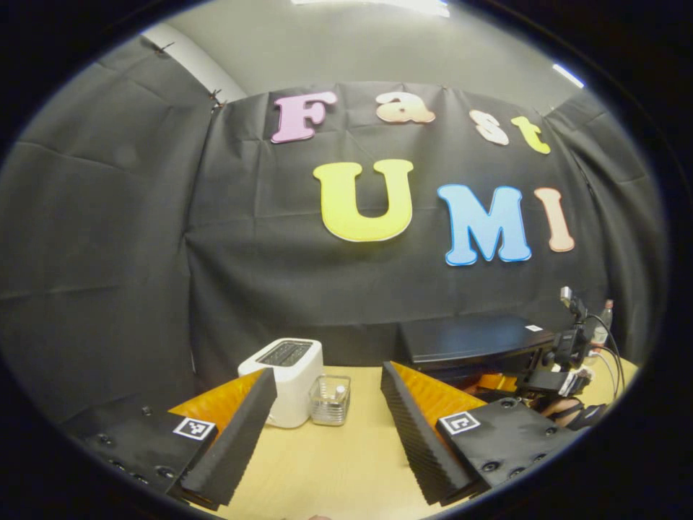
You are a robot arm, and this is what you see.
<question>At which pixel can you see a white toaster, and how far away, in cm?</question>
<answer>x=290, y=379, 34.3cm</answer>
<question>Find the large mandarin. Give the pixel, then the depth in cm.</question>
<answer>No large mandarin in view, so I can't say.</answer>
